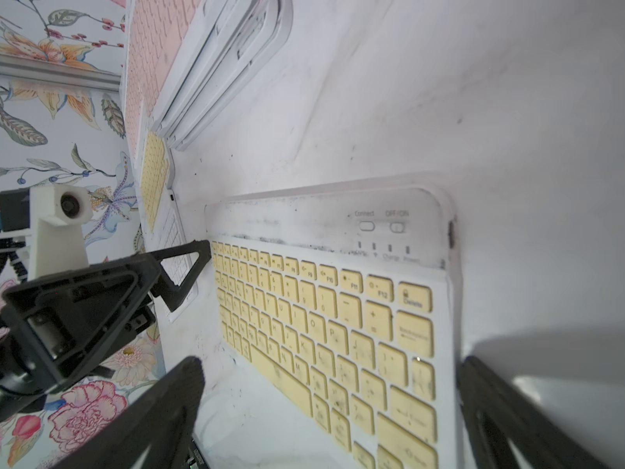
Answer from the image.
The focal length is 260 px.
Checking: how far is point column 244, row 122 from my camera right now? 7.6 in.
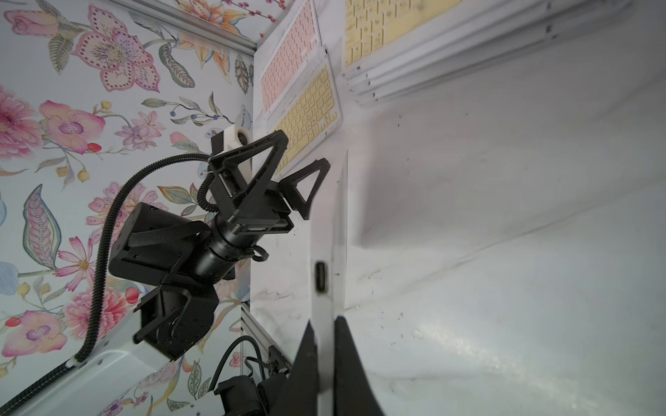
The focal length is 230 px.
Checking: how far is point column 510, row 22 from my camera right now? 7.3 in.
